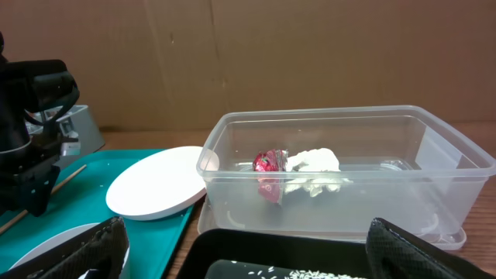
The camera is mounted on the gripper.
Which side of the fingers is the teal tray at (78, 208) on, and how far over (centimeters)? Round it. The horizontal offset in the image from the tool tip to the teal tray at (78, 208) is 27 cm to the left.
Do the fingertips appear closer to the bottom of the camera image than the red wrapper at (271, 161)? Yes.
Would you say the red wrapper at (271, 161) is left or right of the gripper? With the gripper as reference, the red wrapper at (271, 161) sits to the right.
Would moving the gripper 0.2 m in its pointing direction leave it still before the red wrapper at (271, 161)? Yes
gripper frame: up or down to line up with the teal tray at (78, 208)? To aim directly at the teal tray at (78, 208), the end effector must shift, in its own frame, down.
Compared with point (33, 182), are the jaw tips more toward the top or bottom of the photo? The jaw tips are nearer the bottom of the photo than point (33, 182).
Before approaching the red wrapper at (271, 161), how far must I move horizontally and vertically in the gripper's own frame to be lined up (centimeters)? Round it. In the gripper's frame, pointing the fingers straight at the red wrapper at (271, 161) calls for a shift of 4 cm to the right and 13 cm down.
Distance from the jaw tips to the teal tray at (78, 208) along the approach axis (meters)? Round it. The gripper's remaining advance to be level with the teal tray at (78, 208) is 0.25 m.
